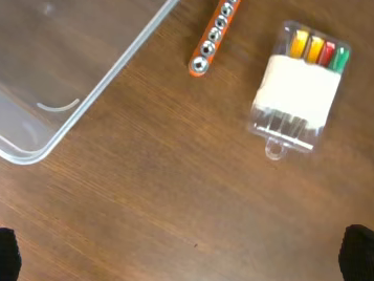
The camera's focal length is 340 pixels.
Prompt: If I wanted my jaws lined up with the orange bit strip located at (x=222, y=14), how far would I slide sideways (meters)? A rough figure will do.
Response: 0.04 m right

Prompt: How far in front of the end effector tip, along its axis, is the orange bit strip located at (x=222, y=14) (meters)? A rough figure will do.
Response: 0.26 m

